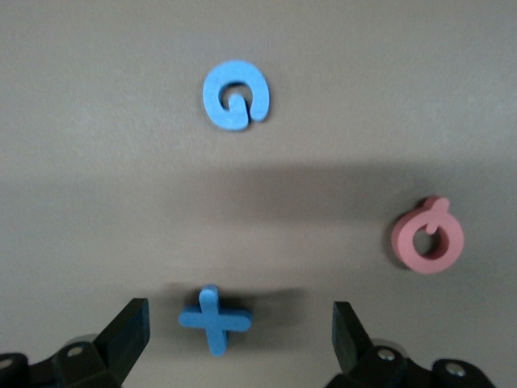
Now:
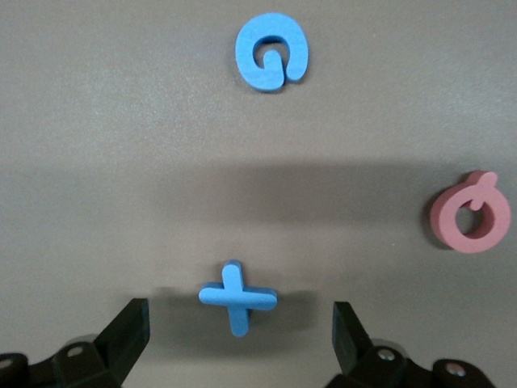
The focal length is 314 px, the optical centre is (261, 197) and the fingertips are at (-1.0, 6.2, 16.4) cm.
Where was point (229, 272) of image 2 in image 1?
[206, 297]
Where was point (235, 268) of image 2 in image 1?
[211, 293]
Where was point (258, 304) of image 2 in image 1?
[235, 325]
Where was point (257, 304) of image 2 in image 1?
[233, 325]
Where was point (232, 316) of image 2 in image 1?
[210, 337]
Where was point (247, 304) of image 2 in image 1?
[224, 325]
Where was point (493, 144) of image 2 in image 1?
[445, 172]
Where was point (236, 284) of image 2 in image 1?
[212, 308]
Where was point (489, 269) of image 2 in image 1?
[449, 287]
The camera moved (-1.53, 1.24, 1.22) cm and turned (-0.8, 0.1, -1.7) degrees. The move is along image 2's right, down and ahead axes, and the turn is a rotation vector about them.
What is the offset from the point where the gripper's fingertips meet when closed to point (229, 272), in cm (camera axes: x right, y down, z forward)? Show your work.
Match in image 1: (206, 297)
Lens distortion: small
Corrected for the turn = (206, 297) rotated by (0.8, -0.1, 1.7) degrees = (203, 291)
Disparity in x = 203 - 229 = -26 px
Pixels from centre = 203 - 261 = -58 px
Depth = (focal length * move right - pixels from centre * move ahead) / disparity = (314 * (-1.53) - (-58) * 1.22) / (-26) = (-480.42 - (-70.76)) / (-26) = -409.66 / (-26) = 15.8 cm
Right of the camera = (x - centre x) * depth / focal length = (229 - 261) * 15.8 / 314 = -1.6 cm
Down from the camera = (y - centre y) * depth / focal length = (272 - 197) * 15.8 / 314 = 3.8 cm
Offset = (right, down, depth) - fingertips = (-1.6, 3.8, 15.8) - (-1.0, 6.2, 16.4) = (-0.6, -2.4, -0.6) cm
Between the fingers? no
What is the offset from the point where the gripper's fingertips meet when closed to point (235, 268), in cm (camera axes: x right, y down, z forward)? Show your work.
Match in image 1: (211, 293)
Lens distortion: small
Corrected for the turn = (211, 293) rotated by (0.8, -0.1, 1.7) degrees = (208, 287)
Disparity in x = 208 - 235 = -27 px
Pixels from centre = 208 - 261 = -53 px
Depth = (focal length * move right - pixels from centre * move ahead) / disparity = (314 * (-1.53) - (-53) * 1.22) / (-27) = (-480.42 - (-64.66)) / (-27) = -415.76 / (-27) = 15.4 cm
Right of the camera = (x - centre x) * depth / focal length = (235 - 261) * 15.4 / 314 = -1.3 cm
Down from the camera = (y - centre y) * depth / focal length = (268 - 197) * 15.4 / 314 = 3.5 cm
Offset = (right, down, depth) - fingertips = (-1.3, 3.5, 15.4) - (-1.0, 6.2, 16.4) = (-0.3, -2.7, -1.0) cm
Between the fingers? no
